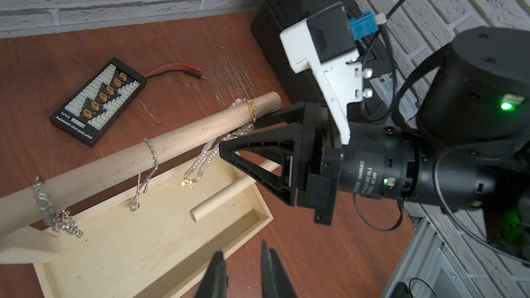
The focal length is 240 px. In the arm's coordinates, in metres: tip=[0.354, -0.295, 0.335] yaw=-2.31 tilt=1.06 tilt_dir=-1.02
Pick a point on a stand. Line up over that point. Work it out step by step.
Stand: at (115, 161)
Going straight down, the gripper lands at: (148, 266)
Error right in the image: about -0.058 m
Error up in the image: about 0.053 m
Image right, in the arm's axes = (cos(yaw), sin(yaw)) = (cos(-2.31), sin(-2.31)) = (-0.674, -0.739)
Image up, in the arm's axes = (-sin(yaw), cos(yaw)) = (0.739, -0.674)
Move = error right * image right + error up * image up = -0.058 * (-0.674, -0.739) + 0.053 * (0.739, -0.674) = (0.078, 0.007) m
Target = tip + move = (0.354, -0.295) + (0.078, 0.007) = (0.432, -0.288) m
Length of the move = sqrt(0.078^2 + 0.007^2) = 0.078 m
Lined up before the move (within 0.02 m)? 0.078 >= 0.02, so no
